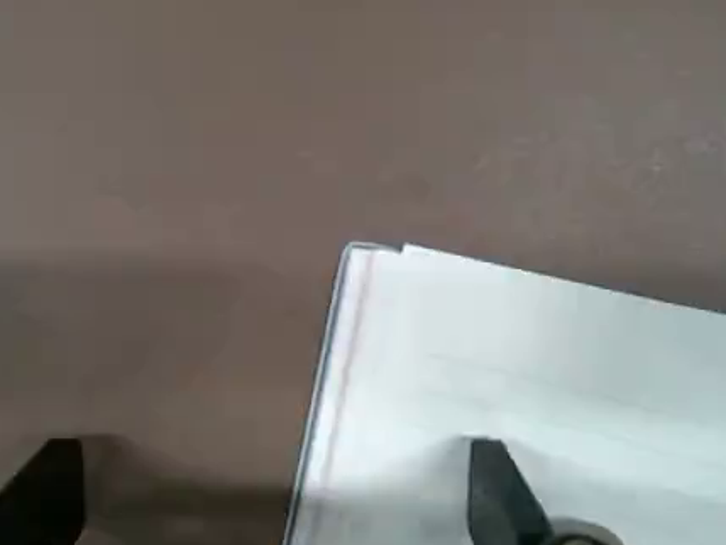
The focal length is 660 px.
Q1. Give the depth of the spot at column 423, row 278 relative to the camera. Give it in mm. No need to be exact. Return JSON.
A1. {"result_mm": 144}

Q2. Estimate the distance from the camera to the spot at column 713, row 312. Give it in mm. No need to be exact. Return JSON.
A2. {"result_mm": 145}

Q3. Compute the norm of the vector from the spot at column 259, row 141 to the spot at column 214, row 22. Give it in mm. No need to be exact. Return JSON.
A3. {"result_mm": 30}

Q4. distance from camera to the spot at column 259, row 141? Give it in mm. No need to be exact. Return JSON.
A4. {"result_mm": 148}

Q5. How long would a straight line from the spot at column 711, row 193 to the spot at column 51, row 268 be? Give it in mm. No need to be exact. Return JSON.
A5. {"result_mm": 152}

